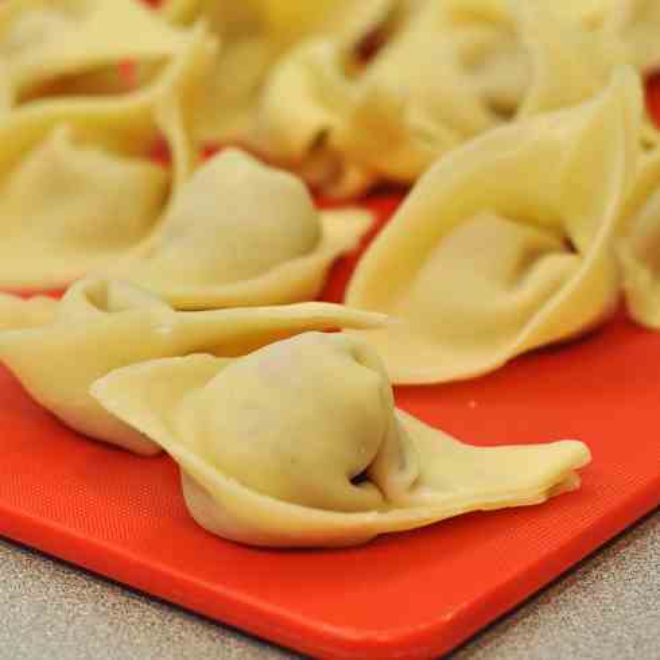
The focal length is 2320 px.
Q1. longest dimension the dumpling @ (318, 446)
A1. 0.052 metres.

Q2. Checking: how far is the dumpling @ (318, 446) from my camera right now?
A2. 0.241 metres.

